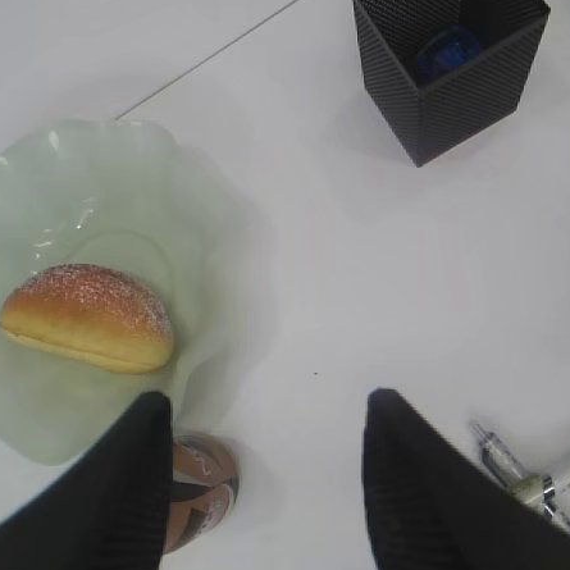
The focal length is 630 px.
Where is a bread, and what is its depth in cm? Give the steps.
Pixel: (87, 313)
Edges: (13, 291), (173, 338)
Apparent span = √((173 − 13)² + (338 − 291)²) = 167 px
Actual span ≈ 10.5 cm
Distance = focal length × actual span / apparent span = 630 × 10.5 / 167 = 39.6 cm
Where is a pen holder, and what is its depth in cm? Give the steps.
Pixel: (431, 112)
Edges: (363, 74), (527, 74)
Apparent span = 527 − 363 = 164 px
Actual span ≈ 9.6 cm
Distance = focal length × actual span / apparent span = 630 × 9.6 / 164 = 36.9 cm
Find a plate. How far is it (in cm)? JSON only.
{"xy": [101, 194], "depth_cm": 44.6}
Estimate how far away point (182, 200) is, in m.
0.417
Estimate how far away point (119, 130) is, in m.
0.413
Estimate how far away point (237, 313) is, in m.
0.421
